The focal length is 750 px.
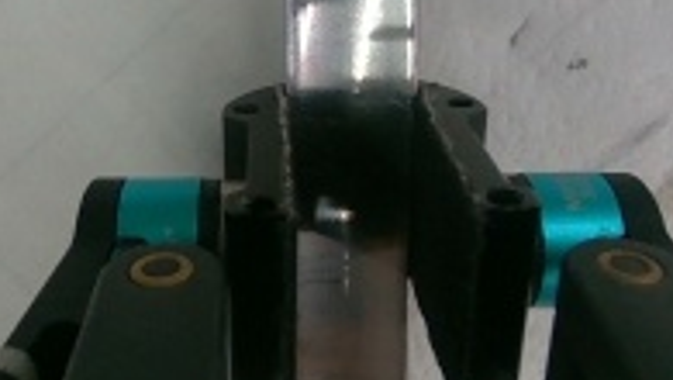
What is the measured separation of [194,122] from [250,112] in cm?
2.6

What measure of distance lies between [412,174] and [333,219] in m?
0.011

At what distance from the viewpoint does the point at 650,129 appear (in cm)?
11.7

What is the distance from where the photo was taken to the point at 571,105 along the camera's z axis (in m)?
0.115

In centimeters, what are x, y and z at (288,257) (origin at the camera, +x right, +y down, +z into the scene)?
(-0.5, 0.6, 7.1)

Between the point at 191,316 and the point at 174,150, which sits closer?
the point at 191,316

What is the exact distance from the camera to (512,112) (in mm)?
114

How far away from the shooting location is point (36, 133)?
11.1cm

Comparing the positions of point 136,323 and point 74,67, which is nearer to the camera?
point 136,323

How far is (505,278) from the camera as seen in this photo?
73 mm

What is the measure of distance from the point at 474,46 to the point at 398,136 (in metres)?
0.029

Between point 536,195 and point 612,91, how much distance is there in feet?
0.147

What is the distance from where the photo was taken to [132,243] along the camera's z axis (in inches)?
2.92

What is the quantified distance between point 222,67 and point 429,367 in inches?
2.29

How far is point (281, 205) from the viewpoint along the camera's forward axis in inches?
2.76

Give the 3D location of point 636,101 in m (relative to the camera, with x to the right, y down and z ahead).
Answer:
(0.044, -0.013, 0.115)

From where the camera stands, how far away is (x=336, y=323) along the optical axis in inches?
3.72

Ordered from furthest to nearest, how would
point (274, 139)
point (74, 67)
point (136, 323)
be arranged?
point (74, 67), point (274, 139), point (136, 323)

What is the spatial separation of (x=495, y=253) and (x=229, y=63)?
54 millimetres

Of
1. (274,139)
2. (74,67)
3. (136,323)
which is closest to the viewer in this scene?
(136,323)

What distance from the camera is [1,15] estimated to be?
0.105 meters

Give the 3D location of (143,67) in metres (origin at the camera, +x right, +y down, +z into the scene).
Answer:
(-0.029, -0.018, 0.109)
